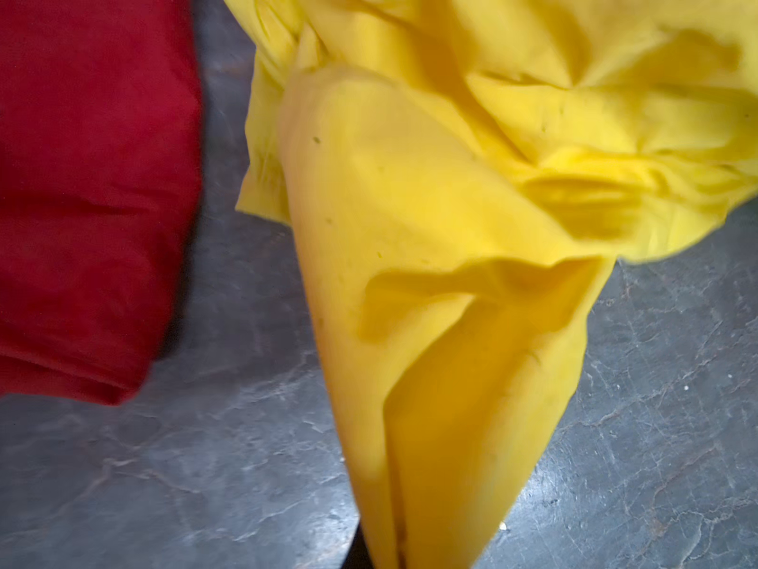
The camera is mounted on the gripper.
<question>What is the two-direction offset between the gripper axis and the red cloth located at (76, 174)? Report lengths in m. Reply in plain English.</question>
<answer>It's 0.16 meters left and 0.06 meters up in the gripper's frame.</answer>
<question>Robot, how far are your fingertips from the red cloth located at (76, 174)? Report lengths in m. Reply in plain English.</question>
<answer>Around 0.20 meters, I'd say.</answer>
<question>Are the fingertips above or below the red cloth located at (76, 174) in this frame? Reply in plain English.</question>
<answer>In the frame, the fingertips are below the red cloth located at (76, 174).</answer>
